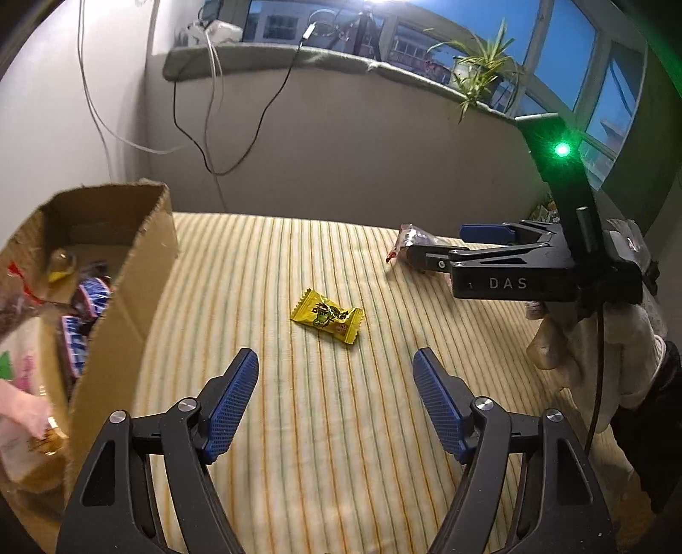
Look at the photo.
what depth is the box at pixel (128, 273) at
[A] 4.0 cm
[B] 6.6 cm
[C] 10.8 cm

[C]

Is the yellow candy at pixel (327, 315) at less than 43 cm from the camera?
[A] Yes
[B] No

[A]

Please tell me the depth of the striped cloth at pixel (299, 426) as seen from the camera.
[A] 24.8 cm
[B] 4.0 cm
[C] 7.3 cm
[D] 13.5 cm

[D]

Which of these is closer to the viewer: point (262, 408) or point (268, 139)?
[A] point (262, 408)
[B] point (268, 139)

[A]

